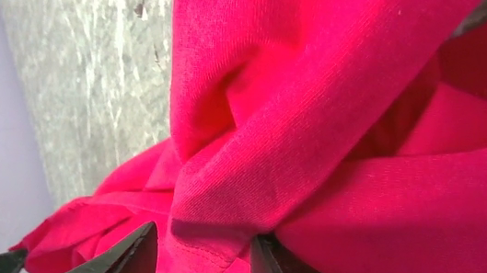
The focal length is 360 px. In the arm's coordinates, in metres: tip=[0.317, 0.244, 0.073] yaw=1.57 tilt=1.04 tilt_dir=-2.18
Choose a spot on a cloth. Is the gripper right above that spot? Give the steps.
Cloth: at (338, 127)
Where the gripper would land: (202, 234)
Error right in the image ≈ 0.053 m
Error up in the image ≈ 0.052 m
Image right, in the arm's axes = (cos(yaw), sin(yaw)) = (cos(1.57), sin(1.57)) = (0.001, 1.000)
Image up, in the arm's axes = (-sin(yaw), cos(yaw)) = (-1.000, 0.001)
Move = error right · image right + error up · image up = 0.053 · (0.001, 1.000) + 0.052 · (-1.000, 0.001) = (-0.052, 0.053) m
Target = tip + move = (0.317, 0.244) + (-0.052, 0.053) = (0.265, 0.297) m
Distance to move = √((-0.052)² + 0.053²) = 0.074 m
Lined up (within 0.02 m)? 0.074 ≥ 0.02, so no
